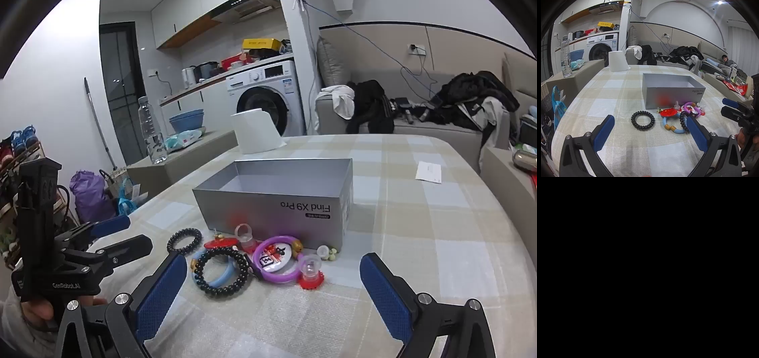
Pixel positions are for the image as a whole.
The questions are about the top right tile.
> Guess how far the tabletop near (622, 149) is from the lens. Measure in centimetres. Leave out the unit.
12
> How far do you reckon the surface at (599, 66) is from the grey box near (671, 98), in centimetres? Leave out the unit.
57
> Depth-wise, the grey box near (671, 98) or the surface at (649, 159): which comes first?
surface at (649, 159)
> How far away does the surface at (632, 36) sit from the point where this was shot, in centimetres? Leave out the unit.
120
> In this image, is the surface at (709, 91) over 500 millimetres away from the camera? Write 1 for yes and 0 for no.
0
